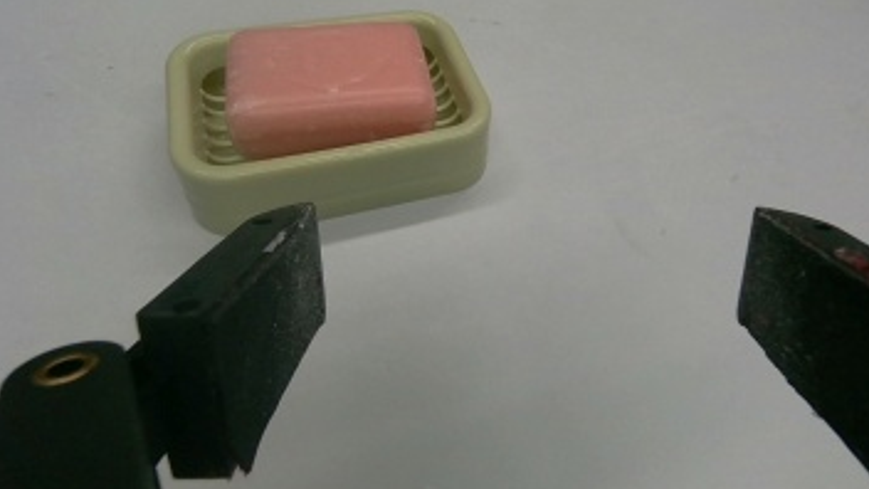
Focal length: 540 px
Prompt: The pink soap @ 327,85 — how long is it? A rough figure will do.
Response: 7cm

